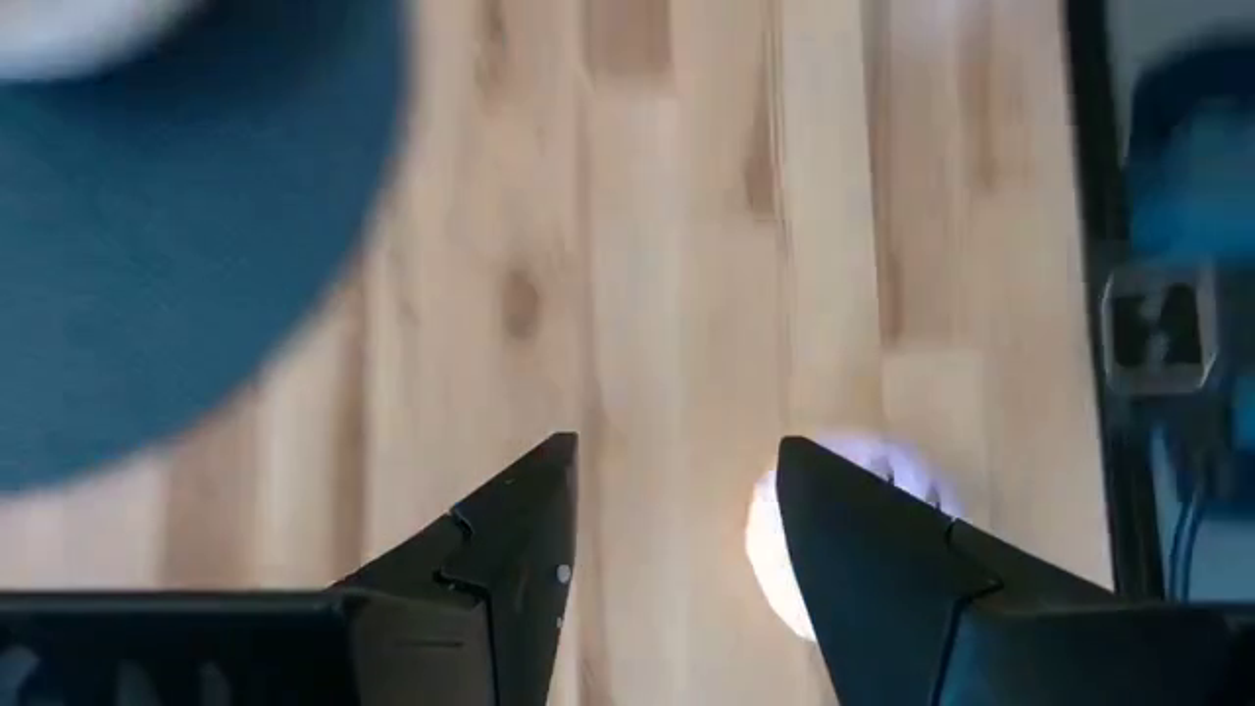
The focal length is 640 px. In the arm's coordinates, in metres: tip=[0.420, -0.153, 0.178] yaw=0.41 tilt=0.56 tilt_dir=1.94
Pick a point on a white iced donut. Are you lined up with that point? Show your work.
White iced donut: at (67, 38)
Where the gripper would land: (649, 482)
Error right in the image: about -0.236 m
Error up in the image: about 0.177 m
Image right, in the arm's axes = (cos(yaw), sin(yaw)) = (cos(0.41), sin(0.41)) = (0.917, 0.399)
Image up, in the arm's axes = (-sin(yaw), cos(yaw)) = (-0.399, 0.917)
Move = error right * image right + error up * image up = -0.236 * (0.917, 0.399) + 0.177 * (-0.399, 0.917) = (-0.287, 0.068) m
New position = tip + move = (0.420, -0.153) + (-0.287, 0.068) = (0.133, -0.085) m
Length of the move = sqrt((-0.287)^2 + 0.068^2) = 0.295 m
Lined up (within 0.02 m)? 0.295 >= 0.02, so no
